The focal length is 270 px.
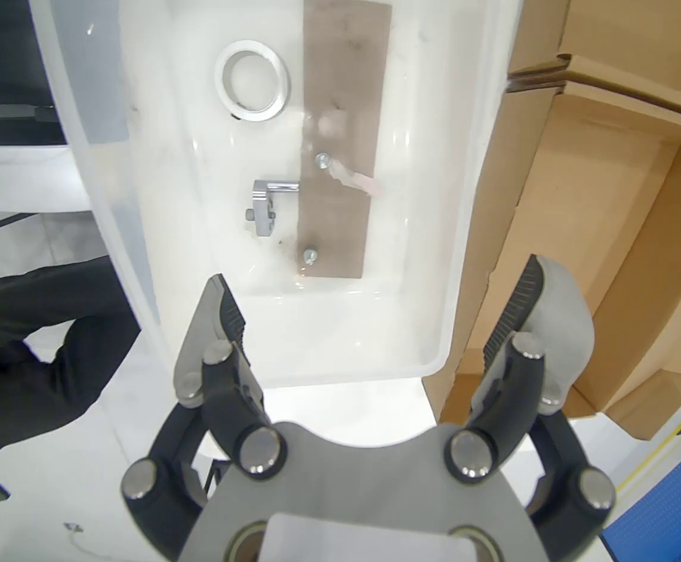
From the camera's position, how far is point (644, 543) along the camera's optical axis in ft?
6.691

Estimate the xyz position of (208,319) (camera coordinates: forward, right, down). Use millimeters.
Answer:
(99, -44, 12)

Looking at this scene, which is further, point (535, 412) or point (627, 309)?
point (627, 309)

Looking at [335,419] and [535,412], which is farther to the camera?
[335,419]

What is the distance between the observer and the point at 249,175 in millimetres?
227

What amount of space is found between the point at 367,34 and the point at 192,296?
0.276 meters

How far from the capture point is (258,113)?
19.4 centimetres

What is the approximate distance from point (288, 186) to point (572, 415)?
42.1cm

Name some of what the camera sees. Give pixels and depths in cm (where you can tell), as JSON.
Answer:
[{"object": "white ring", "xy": [252, 79]}, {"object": "metal bracket", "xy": [265, 207], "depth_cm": 23.4}, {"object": "clear plastic tray", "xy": [460, 153]}, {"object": "brown plate", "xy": [341, 106], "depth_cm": 20.0}]

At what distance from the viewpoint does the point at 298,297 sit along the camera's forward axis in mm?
295

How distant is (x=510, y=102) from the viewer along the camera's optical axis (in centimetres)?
17.4

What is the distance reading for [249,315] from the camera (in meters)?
0.303

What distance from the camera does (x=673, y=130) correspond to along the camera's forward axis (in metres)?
0.163

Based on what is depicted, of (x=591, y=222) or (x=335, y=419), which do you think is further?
(x=335, y=419)

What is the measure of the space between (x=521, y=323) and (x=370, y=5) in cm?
22.7

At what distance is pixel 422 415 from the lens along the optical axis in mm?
424

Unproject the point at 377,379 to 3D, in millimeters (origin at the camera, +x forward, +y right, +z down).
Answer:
(215, 31, 75)

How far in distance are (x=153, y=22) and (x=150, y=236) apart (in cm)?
15.6
